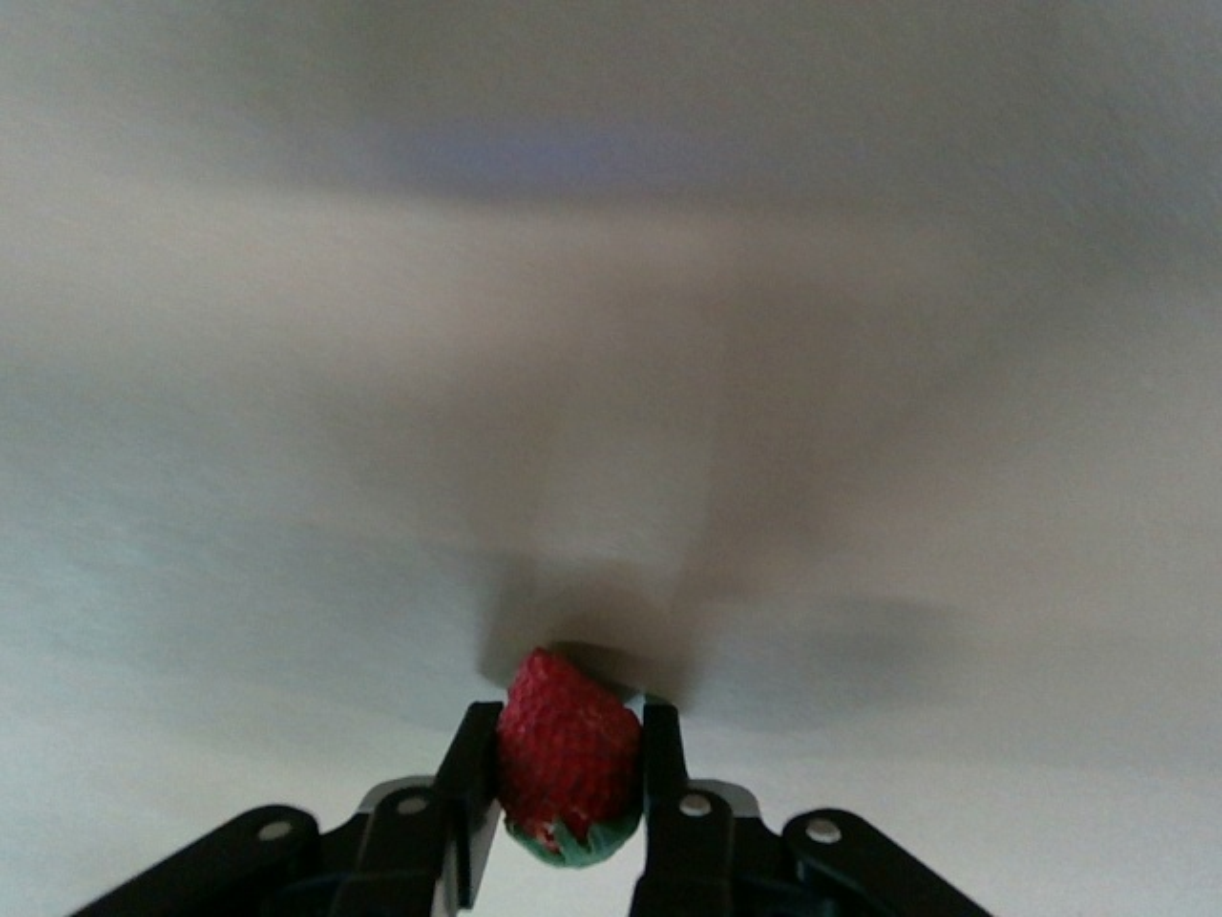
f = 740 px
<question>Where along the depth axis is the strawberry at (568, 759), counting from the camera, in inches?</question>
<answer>5.2</answer>
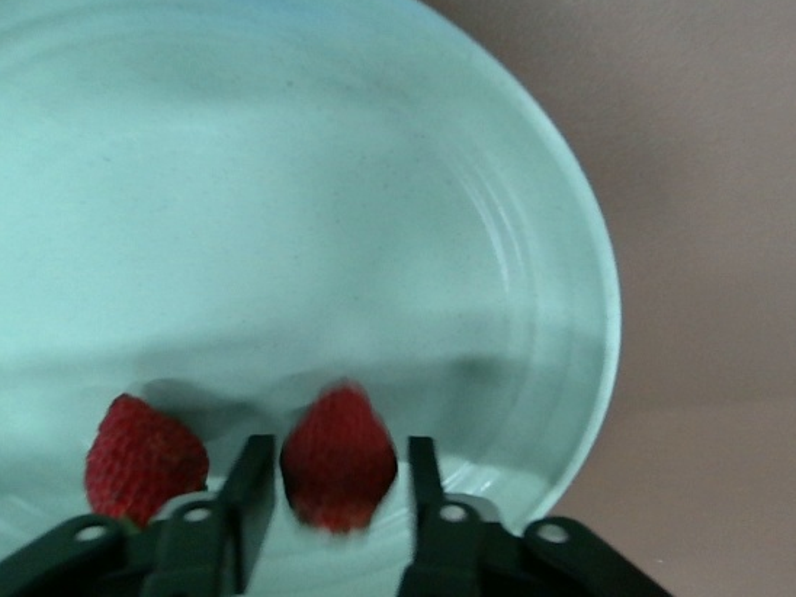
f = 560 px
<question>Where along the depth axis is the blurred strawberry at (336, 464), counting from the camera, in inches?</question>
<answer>5.4</answer>
